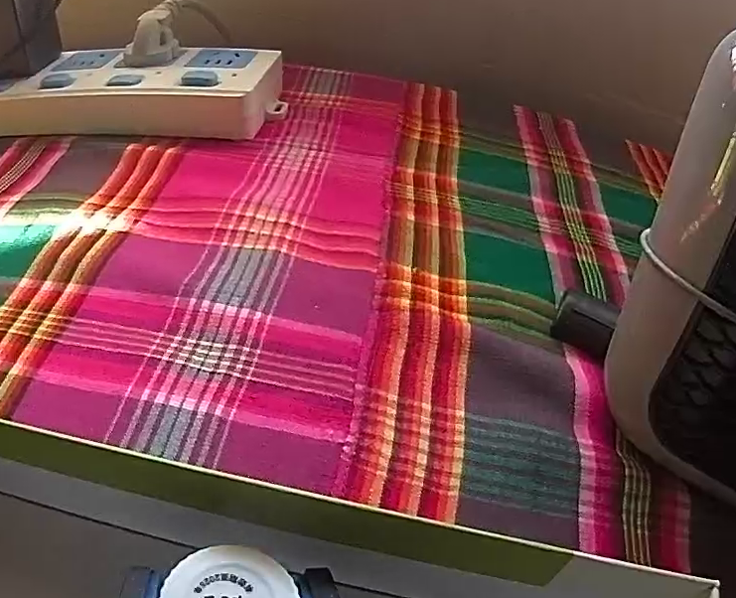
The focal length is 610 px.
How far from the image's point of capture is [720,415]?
0.471ft

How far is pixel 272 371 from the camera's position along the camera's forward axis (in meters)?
0.180

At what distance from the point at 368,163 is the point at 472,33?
0.584 feet

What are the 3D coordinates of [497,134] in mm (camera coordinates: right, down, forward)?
(75, -94, 334)

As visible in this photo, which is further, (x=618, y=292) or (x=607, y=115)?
(x=607, y=115)

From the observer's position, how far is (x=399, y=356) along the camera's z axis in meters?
0.192

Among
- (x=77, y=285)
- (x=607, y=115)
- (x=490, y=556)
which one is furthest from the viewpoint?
(x=607, y=115)

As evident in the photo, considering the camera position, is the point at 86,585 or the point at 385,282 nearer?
the point at 86,585

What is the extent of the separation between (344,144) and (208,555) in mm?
231

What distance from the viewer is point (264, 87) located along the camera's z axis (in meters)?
0.299

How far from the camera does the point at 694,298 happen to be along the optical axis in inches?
5.35

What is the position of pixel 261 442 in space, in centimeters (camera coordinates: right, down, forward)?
(-2.8, 3.8, 15.9)

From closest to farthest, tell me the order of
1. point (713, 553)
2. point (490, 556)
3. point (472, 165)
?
point (490, 556) → point (713, 553) → point (472, 165)

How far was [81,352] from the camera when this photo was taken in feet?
0.576

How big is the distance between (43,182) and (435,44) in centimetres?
27.5

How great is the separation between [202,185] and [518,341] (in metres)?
0.145

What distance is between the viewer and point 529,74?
1.311 feet

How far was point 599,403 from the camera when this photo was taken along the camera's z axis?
187mm

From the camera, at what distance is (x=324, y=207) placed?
25.3 centimetres

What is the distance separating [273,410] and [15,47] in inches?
10.54

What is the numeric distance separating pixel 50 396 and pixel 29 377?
12 mm

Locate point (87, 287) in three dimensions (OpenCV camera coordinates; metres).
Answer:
(-0.096, -0.007, 0.198)

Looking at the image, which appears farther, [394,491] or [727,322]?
[394,491]
